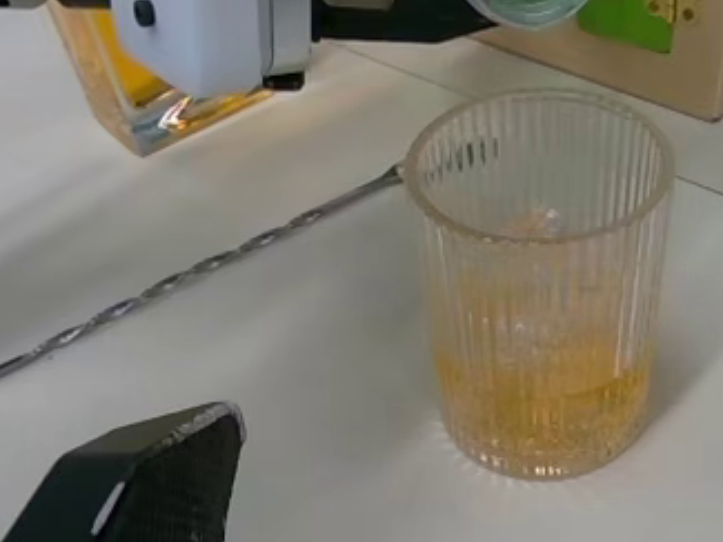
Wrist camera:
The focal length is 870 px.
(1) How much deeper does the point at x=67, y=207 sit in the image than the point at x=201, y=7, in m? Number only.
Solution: 0.221
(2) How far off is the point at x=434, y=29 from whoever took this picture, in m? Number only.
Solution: 0.261
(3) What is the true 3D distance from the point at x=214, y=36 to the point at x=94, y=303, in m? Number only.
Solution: 0.189
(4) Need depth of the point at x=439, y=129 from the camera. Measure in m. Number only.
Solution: 0.244
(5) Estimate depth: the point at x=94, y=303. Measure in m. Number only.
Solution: 0.356
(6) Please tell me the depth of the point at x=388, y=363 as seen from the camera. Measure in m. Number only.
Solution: 0.310
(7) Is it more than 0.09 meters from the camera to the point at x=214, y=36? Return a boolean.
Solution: True
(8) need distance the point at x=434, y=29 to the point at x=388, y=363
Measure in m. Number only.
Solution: 0.114
